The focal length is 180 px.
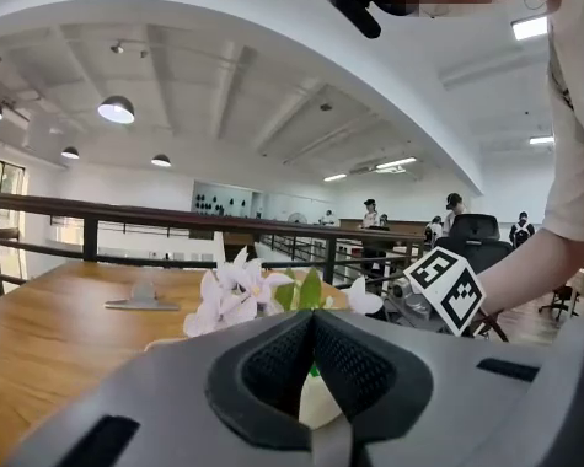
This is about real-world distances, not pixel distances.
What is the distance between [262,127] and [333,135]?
2.102m

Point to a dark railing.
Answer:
(91, 237)

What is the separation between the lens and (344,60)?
39.69 inches

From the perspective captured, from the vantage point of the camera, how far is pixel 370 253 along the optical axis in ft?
9.450

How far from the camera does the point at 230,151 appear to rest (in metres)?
6.127

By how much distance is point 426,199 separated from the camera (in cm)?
452.7

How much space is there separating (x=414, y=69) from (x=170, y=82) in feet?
15.125

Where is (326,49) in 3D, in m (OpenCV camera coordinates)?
(0.208, -1.290, 0.933)

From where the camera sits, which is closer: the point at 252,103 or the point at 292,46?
the point at 292,46

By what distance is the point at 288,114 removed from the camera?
3860 millimetres

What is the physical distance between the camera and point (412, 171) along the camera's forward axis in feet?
15.187

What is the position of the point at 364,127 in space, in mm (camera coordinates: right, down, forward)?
(1709, -2560, 3809)

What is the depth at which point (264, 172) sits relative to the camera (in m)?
6.733

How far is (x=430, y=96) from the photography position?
167.7 cm

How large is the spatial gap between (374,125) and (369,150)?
4.270 ft

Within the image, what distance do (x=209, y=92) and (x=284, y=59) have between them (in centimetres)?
362.8

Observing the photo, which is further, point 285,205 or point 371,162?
point 285,205

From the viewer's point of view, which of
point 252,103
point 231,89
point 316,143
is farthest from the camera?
point 316,143
